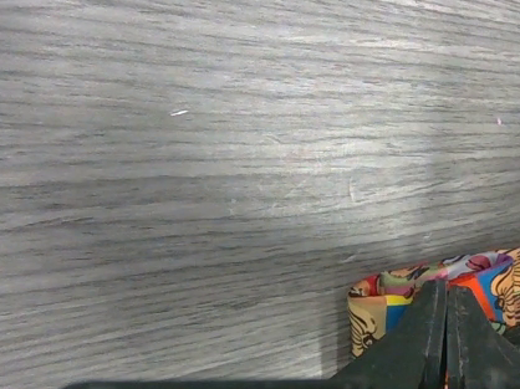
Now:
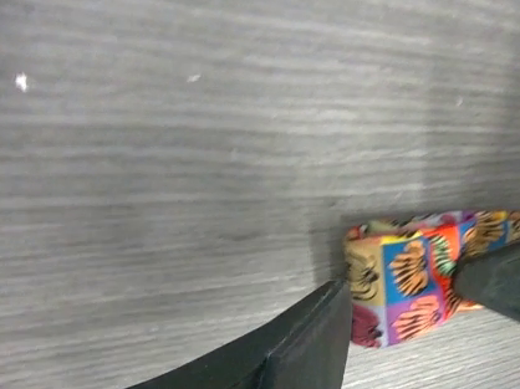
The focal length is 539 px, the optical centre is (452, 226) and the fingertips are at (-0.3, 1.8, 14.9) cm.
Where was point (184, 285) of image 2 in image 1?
[172, 369]
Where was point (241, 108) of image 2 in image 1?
[243, 147]
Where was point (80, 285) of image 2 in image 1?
[35, 387]
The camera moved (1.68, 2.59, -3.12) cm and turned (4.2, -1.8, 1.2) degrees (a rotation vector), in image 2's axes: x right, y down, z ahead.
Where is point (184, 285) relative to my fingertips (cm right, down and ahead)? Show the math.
Same point in image 1: (172, 369)
Lens distortion: small
Without the rotation = (172, 369) rotated by (-4.2, 1.8, -1.2) degrees = (191, 415)
Disparity in y = 415 - 285 = 130 px
Pixels from centre = 415 - 226 = 189 px
Depth = (focal length * move down - pixels from centre * move ahead) / disparity = (539 * 2.59 - 189 * (-3.12)) / 130 = (1396.01 - (-589.68)) / 130 = 1985.69 / 130 = 15.3 cm
Right of the camera = (x - centre x) * depth / focal length = (184 - 452) * 15.3 / 539 = -7.6 cm
Down from the camera = (y - centre y) * depth / focal length = (285 - 226) * 15.3 / 539 = 1.7 cm
Offset = (right, down, depth) - fingertips = (-7.6, 1.7, 15.3) - (-0.3, 1.8, 14.9) = (-7.3, -0.1, 0.4) cm
Would closing now pinch that exact spot? no
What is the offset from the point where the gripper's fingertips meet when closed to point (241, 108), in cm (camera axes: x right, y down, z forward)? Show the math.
Same point in image 1: (243, 147)
Lens distortion: small
Without the rotation = (243, 147) rotated by (-4.2, 1.8, -1.2) degrees = (263, 192)
Disparity in y = 192 - 108 = 84 px
Pixels from centre = 192 - 226 = -34 px
Depth = (focal length * move down - pixels from centre * move ahead) / disparity = (539 * 2.59 - (-34) * (-3.12)) / 84 = (1396.01 - 106.08) / 84 = 1289.93 / 84 = 15.4 cm
Right of the camera = (x - centre x) * depth / focal length = (241 - 452) * 15.4 / 539 = -6.0 cm
Down from the camera = (y - centre y) * depth / focal length = (108 - 226) * 15.4 / 539 = -3.4 cm
Offset = (right, down, depth) - fingertips = (-6.0, -3.4, 15.4) - (-0.3, 1.8, 14.9) = (-5.7, -5.2, 0.5) cm
Would closing now pinch that exact spot? no
